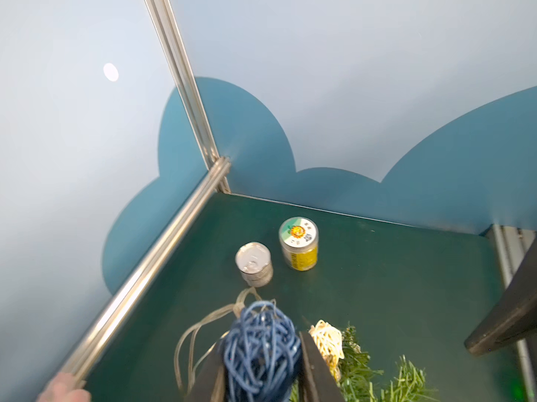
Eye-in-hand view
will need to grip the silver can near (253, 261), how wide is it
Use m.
approximately 0.069 metres
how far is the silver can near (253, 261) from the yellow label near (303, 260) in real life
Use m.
approximately 0.108 metres
